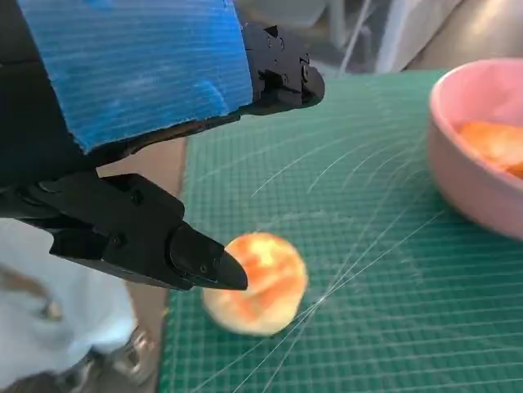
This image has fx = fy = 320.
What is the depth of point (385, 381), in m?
0.22
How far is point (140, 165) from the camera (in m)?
0.36
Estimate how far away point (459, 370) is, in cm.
22.0
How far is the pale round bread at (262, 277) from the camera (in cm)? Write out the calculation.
Real span ≈ 7.3 cm
Opposite edges: (233, 331), (283, 239)
Span in pixels = sqrt((283 - 233)^2 + (331 - 239)^2) = 105 px
Distance from the camera = focal length * real span / span in pixels = 320 * 7.3 / 105 = 22.2 cm
